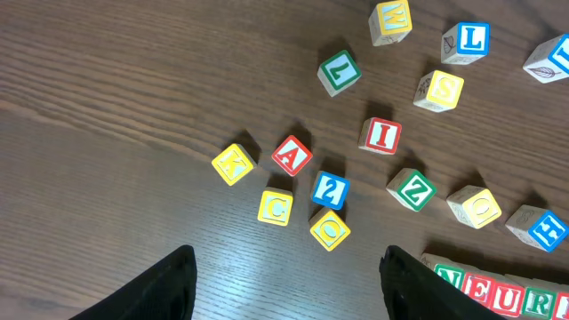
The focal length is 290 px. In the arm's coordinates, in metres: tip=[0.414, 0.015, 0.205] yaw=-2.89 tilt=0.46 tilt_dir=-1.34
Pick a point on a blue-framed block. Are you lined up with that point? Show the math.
Blue-framed block: pixel (324, 200)
Spot straight below the gripper: (283, 197)
Offset right in the image ~ 0.040 m
Offset up in the image ~ -0.003 m
Image right, in the arm's axes = (cos(yaw), sin(yaw)) = (cos(-2.89), sin(-2.89)) = (-0.969, -0.249)
Image up, in the arm's axes = (-sin(yaw), cos(yaw)) = (0.249, -0.969)
Move = offset right * image right + offset up * image up = 0.040 * (-0.969, -0.249) + (-0.003) * (0.249, -0.969) = (-0.040, -0.007) m
New position = tip + move = (0.414, 0.015) + (-0.040, -0.007) = (0.374, 0.008) m
Length of the move = sqrt((-0.040)**2 + (-0.007)**2) = 0.041 m
Lined up (within 0.02 m)? 0.041 >= 0.02, so no
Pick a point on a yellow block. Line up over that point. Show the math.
Yellow block: pixel (234, 164)
Spot straight below the gripper: (283, 197)
Offset right in the image ~ -0.047 m
Offset up in the image ~ 0.031 m
Image right, in the arm's axes = (cos(yaw), sin(yaw)) = (cos(-2.89), sin(-2.89)) = (-0.969, -0.249)
Image up, in the arm's axes = (-sin(yaw), cos(yaw)) = (0.249, -0.969)
Move = offset right * image right + offset up * image up = -0.047 * (-0.969, -0.249) + 0.031 * (0.249, -0.969) = (0.053, -0.018) m
New position = tip + move = (0.414, 0.015) + (0.053, -0.018) = (0.467, -0.003) m
Length of the move = sqrt(0.053**2 + (-0.018)**2) = 0.056 m
Already lined up (within 0.02 m)? 0.056 >= 0.02, so no
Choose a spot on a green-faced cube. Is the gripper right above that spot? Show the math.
Green-faced cube: pixel (339, 70)
Spot straight below the gripper: (283, 197)
Offset right in the image ~ 0.051 m
Offset up in the image ~ 0.120 m
Image right, in the arm's axes = (cos(yaw), sin(yaw)) = (cos(-2.89), sin(-2.89)) = (-0.969, -0.249)
Image up, in the arm's axes = (-sin(yaw), cos(yaw)) = (0.249, -0.969)
Move = offset right * image right + offset up * image up = 0.051 * (-0.969, -0.249) + 0.120 * (0.249, -0.969) = (-0.020, -0.129) m
New position = tip + move = (0.414, 0.015) + (-0.020, -0.129) = (0.394, -0.114) m
Length of the move = sqrt((-0.020)**2 + (-0.129)**2) = 0.131 m
Lined up (within 0.02 m)? 0.131 >= 0.02, so no
